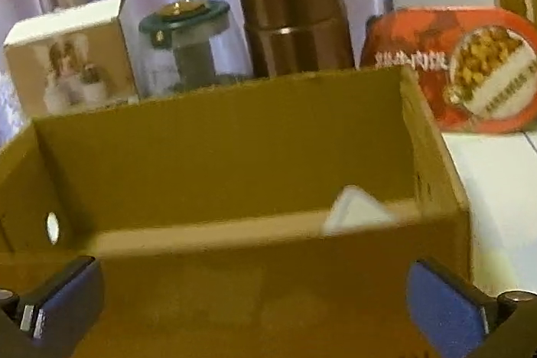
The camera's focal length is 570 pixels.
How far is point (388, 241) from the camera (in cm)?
25.8
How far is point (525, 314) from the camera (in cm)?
8.4
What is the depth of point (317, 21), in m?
0.57
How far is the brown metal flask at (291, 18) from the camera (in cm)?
59.8
